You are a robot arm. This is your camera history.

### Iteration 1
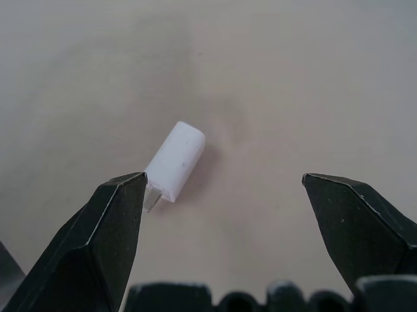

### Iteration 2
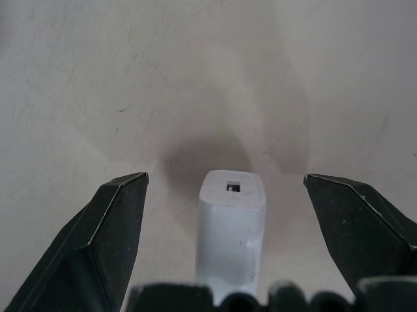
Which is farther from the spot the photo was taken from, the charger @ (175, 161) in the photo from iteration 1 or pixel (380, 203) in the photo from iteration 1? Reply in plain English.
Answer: Ranking the charger @ (175, 161) in the photo from iteration 1 and pixel (380, 203) in the photo from iteration 1 by depth, the farther comes out as the charger @ (175, 161) in the photo from iteration 1.
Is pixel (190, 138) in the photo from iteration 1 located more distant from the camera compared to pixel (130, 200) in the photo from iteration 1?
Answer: Yes.
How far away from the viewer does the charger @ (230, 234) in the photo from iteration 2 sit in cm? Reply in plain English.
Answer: Along the camera's viewing axis, the charger @ (230, 234) in the photo from iteration 2 is 8.5 centimeters out.
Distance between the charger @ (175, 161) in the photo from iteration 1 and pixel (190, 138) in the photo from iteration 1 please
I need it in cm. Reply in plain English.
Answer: distance from the charger @ (175, 161) in the photo from iteration 1 to pixel (190, 138) in the photo from iteration 1 is roughly 1.9 centimeters
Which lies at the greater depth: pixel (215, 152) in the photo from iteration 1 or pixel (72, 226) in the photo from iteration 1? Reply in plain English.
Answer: Comparing pixel (215, 152) in the photo from iteration 1 with pixel (72, 226) in the photo from iteration 1, the object at greater depth is pixel (215, 152) in the photo from iteration 1.
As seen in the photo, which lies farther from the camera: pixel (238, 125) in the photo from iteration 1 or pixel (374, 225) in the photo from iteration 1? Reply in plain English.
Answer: Checking pixel (238, 125) in the photo from iteration 1 against pixel (374, 225) in the photo from iteration 1, the farther from the camera turns out to be pixel (238, 125) in the photo from iteration 1.
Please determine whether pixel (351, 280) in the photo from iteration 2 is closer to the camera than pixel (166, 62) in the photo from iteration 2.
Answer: Yes.
